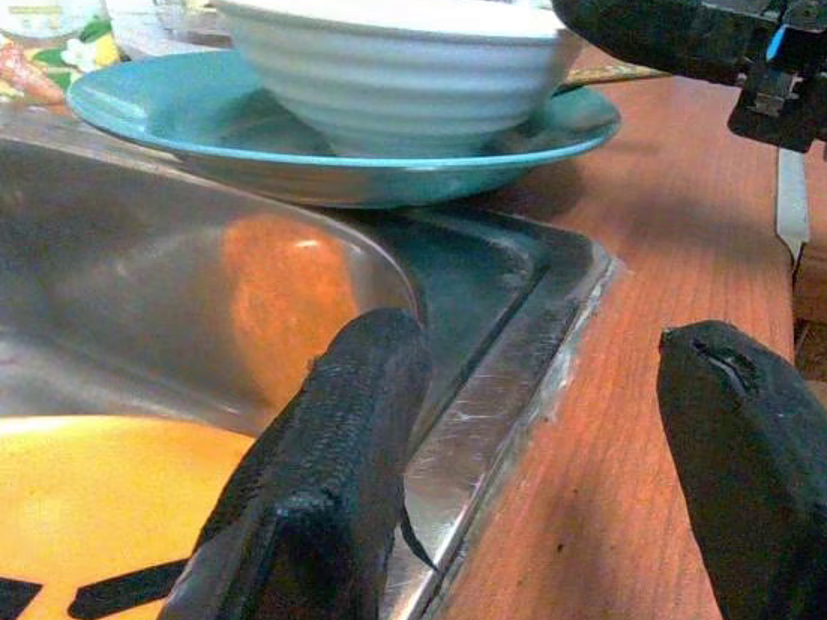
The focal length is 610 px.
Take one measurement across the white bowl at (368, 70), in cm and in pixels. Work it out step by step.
Actual span ≈ 11.9 cm
Edges: (253, 67), (562, 77)
Span in the image = √((562 - 253)² + (77 - 67)²) = 309 px
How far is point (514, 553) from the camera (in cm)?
13.1
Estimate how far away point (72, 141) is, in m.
0.305
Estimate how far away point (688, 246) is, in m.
0.255
